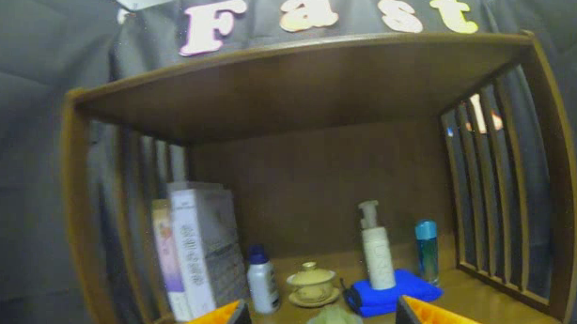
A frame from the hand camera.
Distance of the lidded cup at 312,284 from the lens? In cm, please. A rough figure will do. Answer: Around 44 centimetres.
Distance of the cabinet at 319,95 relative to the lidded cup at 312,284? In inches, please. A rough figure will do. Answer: Around 13 inches.
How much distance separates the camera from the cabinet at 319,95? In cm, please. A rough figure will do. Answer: Around 39 centimetres.
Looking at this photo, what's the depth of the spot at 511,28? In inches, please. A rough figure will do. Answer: Around 38 inches.
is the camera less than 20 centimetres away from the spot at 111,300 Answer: No.
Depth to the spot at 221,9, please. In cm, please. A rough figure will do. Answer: Around 122 centimetres.
